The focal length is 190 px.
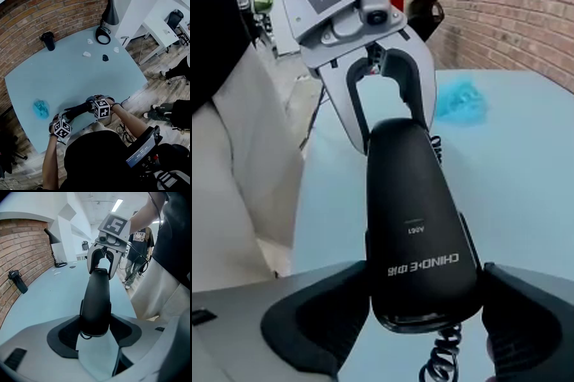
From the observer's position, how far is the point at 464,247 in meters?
0.104

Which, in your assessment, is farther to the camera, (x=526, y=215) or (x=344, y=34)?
(x=526, y=215)

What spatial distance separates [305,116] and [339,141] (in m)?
1.889

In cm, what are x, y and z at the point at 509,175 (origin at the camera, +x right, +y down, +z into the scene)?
(18.5, -2.1, 24.6)

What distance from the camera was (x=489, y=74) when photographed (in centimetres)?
49.0

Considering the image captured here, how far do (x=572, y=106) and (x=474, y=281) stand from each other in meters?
0.612

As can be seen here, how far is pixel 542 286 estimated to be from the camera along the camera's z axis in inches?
2.37

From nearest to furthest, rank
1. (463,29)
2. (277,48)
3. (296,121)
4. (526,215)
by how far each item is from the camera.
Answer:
1. (526,215)
2. (463,29)
3. (296,121)
4. (277,48)

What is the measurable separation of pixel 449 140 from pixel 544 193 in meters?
0.175

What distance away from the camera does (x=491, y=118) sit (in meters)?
0.337

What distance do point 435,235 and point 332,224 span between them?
164mm

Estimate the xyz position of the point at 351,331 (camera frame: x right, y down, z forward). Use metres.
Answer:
(-0.020, 0.077, 0.099)

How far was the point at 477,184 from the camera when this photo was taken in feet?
0.809

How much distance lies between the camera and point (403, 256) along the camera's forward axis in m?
0.108

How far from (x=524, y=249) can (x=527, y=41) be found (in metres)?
0.850

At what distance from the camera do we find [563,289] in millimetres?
54

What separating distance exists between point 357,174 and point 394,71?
5.95 inches

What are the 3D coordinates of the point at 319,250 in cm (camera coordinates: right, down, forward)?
(-7.4, 6.8, 22.5)

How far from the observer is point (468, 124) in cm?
33.2

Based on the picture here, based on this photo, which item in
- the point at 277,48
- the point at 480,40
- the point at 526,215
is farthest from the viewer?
the point at 277,48

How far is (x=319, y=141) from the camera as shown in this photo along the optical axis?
349 millimetres

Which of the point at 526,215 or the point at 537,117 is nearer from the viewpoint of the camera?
the point at 526,215

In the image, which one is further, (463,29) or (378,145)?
(463,29)
